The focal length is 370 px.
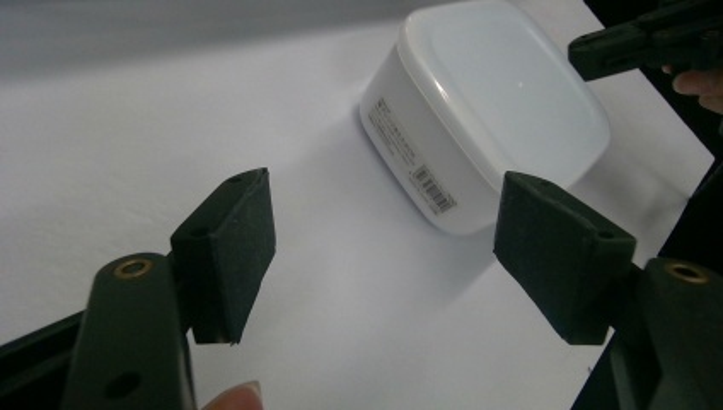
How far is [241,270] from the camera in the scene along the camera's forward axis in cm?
8.3

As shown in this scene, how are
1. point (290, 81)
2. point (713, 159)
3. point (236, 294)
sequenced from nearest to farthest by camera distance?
point (236, 294) → point (290, 81) → point (713, 159)

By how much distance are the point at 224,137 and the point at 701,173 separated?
52.1cm

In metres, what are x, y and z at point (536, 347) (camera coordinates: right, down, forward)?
(0.100, 0.081, 0.209)

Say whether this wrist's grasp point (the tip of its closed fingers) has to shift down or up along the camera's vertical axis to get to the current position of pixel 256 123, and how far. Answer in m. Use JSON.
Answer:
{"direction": "up", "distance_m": 0.047}

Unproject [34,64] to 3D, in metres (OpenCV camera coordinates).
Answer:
(-0.135, -0.058, 0.152)

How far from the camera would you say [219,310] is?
0.250ft

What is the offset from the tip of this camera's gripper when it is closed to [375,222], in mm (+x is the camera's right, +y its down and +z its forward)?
(-2, 3, 82)

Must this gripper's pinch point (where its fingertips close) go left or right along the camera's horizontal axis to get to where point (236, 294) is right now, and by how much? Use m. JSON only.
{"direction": "left", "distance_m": 0.038}

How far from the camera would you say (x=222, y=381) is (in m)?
0.134

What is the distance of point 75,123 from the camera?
0.150 meters

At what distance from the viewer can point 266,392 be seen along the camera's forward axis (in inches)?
5.48

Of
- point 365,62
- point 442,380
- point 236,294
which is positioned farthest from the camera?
point 365,62

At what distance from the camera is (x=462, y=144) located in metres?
0.164

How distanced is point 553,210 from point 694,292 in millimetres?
29

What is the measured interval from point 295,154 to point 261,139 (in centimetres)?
1.8

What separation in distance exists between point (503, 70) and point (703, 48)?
12.4 cm

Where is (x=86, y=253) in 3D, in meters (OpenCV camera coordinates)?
(-0.099, 0.018, 0.132)

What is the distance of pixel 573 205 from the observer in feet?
0.273

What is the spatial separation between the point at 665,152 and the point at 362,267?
41.0 cm

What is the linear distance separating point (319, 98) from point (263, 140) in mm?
48

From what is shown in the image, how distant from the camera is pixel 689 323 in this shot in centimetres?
5.6

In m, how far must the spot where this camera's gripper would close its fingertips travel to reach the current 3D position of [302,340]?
0.073

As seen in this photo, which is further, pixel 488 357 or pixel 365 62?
pixel 365 62

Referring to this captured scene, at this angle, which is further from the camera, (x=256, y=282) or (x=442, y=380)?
(x=442, y=380)

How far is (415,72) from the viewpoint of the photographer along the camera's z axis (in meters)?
0.166

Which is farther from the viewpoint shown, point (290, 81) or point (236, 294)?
point (290, 81)
